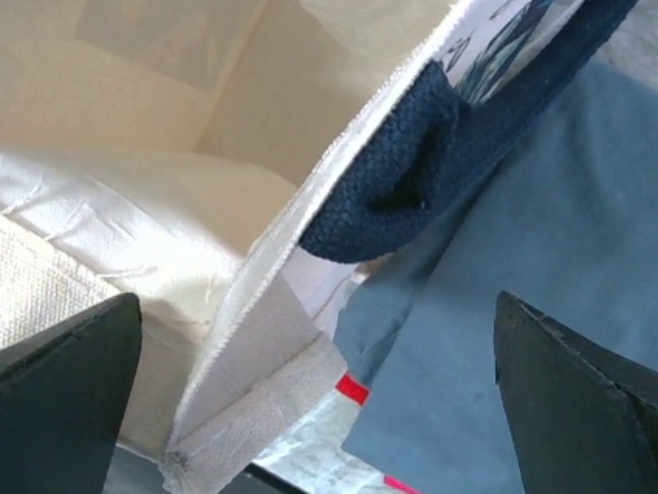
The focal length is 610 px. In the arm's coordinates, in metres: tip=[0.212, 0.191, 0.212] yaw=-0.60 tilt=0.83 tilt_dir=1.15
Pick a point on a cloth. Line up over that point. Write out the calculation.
Cloth: pixel (649, 228)
Spot straight below the gripper: (313, 309)
Gap right in the picture ≈ 0.120 m
Gap up in the picture ≈ 0.013 m
Picture right, in the arm's axes = (cos(yaw), sin(yaw)) = (cos(-0.60), sin(-0.60)) = (0.825, -0.565)
Picture up, in the arm's axes = (-sin(yaw), cos(yaw)) = (0.565, 0.825)
Move = gap right · picture right + gap up · picture up = 0.120 · (0.825, -0.565) + 0.013 · (0.565, 0.825) = (0.106, -0.057) m
New position = tip + move = (0.212, 0.191) + (0.106, -0.057) = (0.318, 0.134) m
Distance to move = √(0.106² + (-0.057)²) = 0.120 m
Lined up before moving (within 0.02 m)? 0.120 ≥ 0.02, so no
